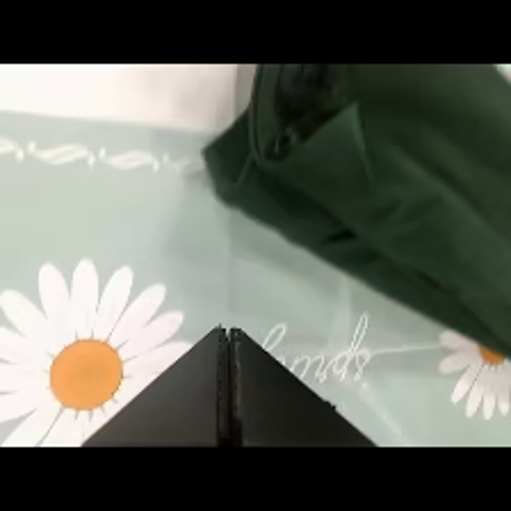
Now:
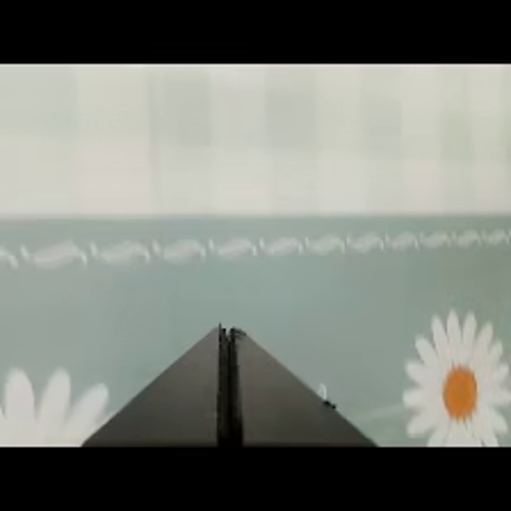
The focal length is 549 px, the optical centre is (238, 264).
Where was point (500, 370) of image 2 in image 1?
out of view
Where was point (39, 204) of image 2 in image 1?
[117, 111]
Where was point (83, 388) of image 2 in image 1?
[144, 293]
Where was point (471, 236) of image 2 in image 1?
out of view
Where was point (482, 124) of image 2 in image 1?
out of view
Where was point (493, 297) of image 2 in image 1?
out of view
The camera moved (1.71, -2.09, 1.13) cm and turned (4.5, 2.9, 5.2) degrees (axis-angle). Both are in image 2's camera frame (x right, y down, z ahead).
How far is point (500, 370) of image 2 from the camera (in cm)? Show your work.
Same point in image 1: out of view, so can't triangulate
Depth by eye ≈ 45.2 cm
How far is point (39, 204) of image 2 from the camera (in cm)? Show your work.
Same point in image 1: (117, 111)
Lens distortion: small
Without the rotation = (117, 111) rotated by (-4.5, -2.9, -5.2) degrees = (79, 168)
Parallax in x = 79 − 39 = 40 px
Pixels from centre = 79 − 238 = -159 px
Depth = (focal length × move right − pixels from centre × move ahead) ÷ parallax = (549 × 1.71 − (-159) × 1.13) ÷ 40 = (938.79 − (-179.67)) ÷ 40 = 1118.46 ÷ 40 = 28.0 cm
